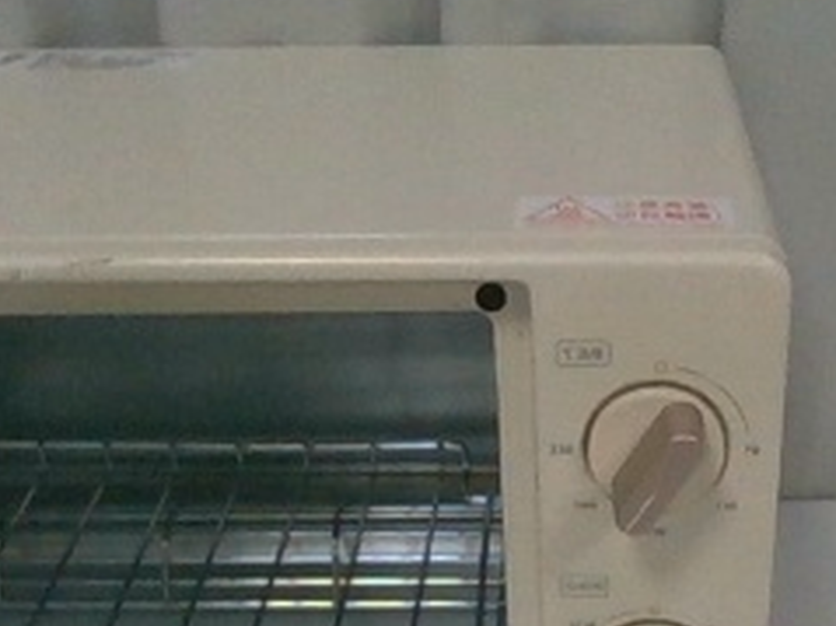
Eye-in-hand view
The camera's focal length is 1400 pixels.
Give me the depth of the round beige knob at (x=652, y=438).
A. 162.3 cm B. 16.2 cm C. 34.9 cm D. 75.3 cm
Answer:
C
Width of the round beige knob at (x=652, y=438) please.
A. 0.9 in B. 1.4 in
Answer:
B
